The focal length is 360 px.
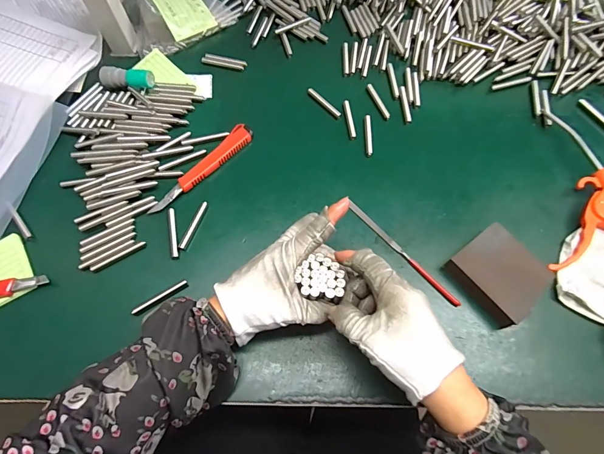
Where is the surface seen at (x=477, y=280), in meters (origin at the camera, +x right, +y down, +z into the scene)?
(0.170, 0.051, 0.348)

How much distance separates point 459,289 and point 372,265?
135 millimetres

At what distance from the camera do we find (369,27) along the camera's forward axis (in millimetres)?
523

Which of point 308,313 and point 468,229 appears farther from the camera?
point 468,229

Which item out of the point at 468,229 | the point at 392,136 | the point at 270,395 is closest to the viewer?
the point at 270,395

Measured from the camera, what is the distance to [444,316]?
0.356m

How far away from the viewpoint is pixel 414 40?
50.9 centimetres

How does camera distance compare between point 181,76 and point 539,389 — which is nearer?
point 539,389

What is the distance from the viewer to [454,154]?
17.21 inches

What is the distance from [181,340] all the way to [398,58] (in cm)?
45.1

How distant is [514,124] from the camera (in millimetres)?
461

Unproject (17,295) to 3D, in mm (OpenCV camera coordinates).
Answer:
(-289, 70, 365)

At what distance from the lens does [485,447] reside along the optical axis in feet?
0.769

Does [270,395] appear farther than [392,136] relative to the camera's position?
No

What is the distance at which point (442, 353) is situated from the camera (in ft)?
0.825

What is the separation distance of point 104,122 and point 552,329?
54.7 cm

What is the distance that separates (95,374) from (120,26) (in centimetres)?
43.5

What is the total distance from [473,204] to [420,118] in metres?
0.128

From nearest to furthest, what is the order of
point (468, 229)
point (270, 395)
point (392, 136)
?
1. point (270, 395)
2. point (468, 229)
3. point (392, 136)

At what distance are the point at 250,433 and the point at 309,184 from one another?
1.142 feet

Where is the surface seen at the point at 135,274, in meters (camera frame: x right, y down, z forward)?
(-0.173, 0.050, 0.373)

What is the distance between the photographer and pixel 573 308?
35.6cm

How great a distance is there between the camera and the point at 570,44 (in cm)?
49.8
